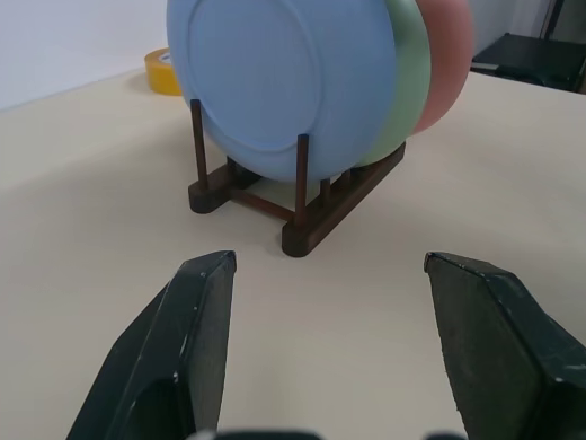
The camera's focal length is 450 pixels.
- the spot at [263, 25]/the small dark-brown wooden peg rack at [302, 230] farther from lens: the small dark-brown wooden peg rack at [302, 230]
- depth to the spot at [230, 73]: 30.1 cm
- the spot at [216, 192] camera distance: 37.1 cm
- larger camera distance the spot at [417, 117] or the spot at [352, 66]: the spot at [417, 117]
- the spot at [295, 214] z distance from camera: 32.5 cm
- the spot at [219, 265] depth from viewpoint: 8.4 cm
